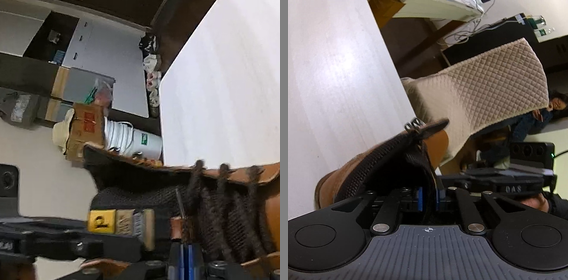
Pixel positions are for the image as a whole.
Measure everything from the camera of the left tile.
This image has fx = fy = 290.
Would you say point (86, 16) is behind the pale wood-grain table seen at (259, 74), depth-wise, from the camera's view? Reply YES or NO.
YES.
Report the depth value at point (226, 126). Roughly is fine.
42 cm.
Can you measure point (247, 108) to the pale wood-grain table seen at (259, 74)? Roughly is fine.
5 cm.
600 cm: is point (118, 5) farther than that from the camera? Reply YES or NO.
NO.
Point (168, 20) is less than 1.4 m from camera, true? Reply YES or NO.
NO.
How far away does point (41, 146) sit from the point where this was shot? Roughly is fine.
214 cm.
